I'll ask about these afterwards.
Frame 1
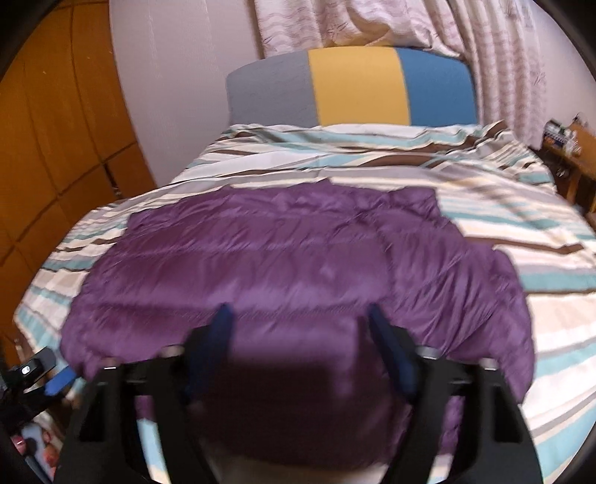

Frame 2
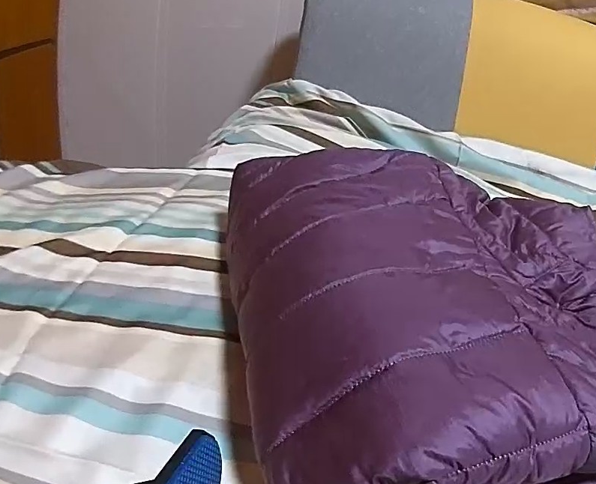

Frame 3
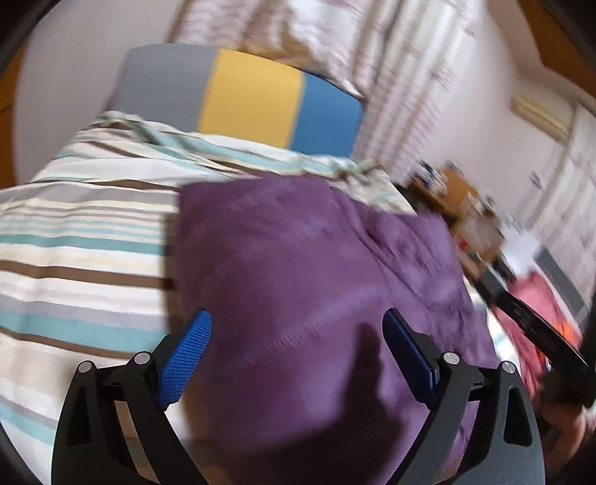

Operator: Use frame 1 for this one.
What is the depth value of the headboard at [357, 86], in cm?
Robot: 73.2 cm
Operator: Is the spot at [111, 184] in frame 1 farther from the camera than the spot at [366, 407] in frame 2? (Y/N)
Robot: Y
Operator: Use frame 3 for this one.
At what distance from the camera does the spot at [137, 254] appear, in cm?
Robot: 22.6 cm
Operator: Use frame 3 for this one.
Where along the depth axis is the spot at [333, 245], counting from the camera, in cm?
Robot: 15.8 cm
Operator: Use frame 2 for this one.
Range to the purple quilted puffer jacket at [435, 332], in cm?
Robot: 20.3 cm
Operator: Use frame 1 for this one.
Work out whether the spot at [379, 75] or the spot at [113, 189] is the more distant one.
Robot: the spot at [113, 189]
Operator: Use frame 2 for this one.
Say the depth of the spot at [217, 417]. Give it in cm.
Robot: 26.4 cm
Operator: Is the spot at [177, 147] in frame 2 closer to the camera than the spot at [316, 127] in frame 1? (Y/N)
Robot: N
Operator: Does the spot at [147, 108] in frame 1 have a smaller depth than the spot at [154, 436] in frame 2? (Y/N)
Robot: N
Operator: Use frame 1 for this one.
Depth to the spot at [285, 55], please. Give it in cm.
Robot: 72.3 cm
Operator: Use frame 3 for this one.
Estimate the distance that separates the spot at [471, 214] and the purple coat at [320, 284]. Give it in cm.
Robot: 194.1 cm
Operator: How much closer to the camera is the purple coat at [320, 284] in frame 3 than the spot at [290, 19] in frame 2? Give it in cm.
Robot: 116.5 cm
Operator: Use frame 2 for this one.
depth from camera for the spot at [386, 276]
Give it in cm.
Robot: 23.9 cm
